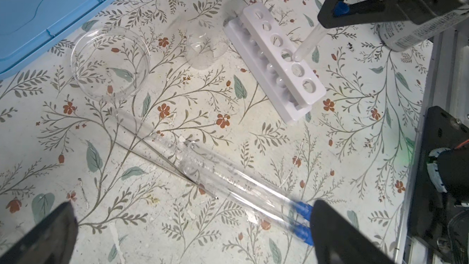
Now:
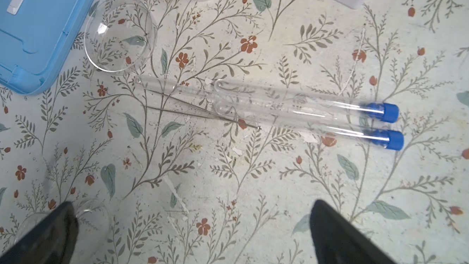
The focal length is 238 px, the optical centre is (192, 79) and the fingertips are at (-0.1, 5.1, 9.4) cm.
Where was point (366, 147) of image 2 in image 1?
[290, 237]
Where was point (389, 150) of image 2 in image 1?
[305, 244]
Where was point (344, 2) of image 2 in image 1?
[282, 117]
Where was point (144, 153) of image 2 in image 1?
[96, 192]
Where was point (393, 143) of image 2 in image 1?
[309, 239]
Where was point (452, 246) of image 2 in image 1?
out of view
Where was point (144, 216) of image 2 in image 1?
out of view
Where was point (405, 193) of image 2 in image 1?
out of view
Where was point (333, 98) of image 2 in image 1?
[275, 189]
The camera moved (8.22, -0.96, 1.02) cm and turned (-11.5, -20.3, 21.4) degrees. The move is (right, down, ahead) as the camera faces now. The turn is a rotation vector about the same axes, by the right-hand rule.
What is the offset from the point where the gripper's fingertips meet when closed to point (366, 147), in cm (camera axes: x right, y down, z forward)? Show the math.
In image 1: (290, 237)
Lens distortion: small
Corrected for the turn = (290, 237) rotated by (11.5, 20.3, -21.4) degrees = (449, 140)
Disparity in x = 449 − 366 = 83 px
Pixels from centre = 449 − 192 = 257 px
Depth = (focal length × move right − pixels from centre × move ahead) / disparity = (238 × 8.22 − 257 × 1.02) / 83 = (1956.36 − 262.14) / 83 = 1694.22 / 83 = 20.4 cm
Right of the camera ≈ 15.0 cm
Down from the camera ≈ 5.5 cm
Offset = (right, down, depth) − fingertips = (15.0, 5.5, 20.4) − (-0.1, 5.1, 9.4) = (15.1, 0.4, 11.0) cm
Is that point where the fingertips would close? no
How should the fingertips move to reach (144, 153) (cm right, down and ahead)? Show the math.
In image 1: (96, 192)
Lens distortion: small
Corrected for the turn = (96, 192) rotated by (11.5, 20.3, -21.4) degrees = (220, 144)
Disparity in x = 220 − 144 = 76 px
Pixels from centre = 220 − 192 = 28 px
Depth = (focal length × move right − pixels from centre × move ahead) / disparity = (238 × 8.22 − 28 × 1.02) / 76 = (1956.36 − 28.56) / 76 = 1927.8 / 76 = 25.4 cm
Right of the camera ≈ -5.0 cm
Down from the camera ≈ 7.4 cm
Offset = (right, down, depth) − fingertips = (-5.0, 7.4, 25.4) − (-0.1, 5.1, 9.4) = (-4.9, 2.3, 16.0) cm
Is that point where the fingertips would close? no
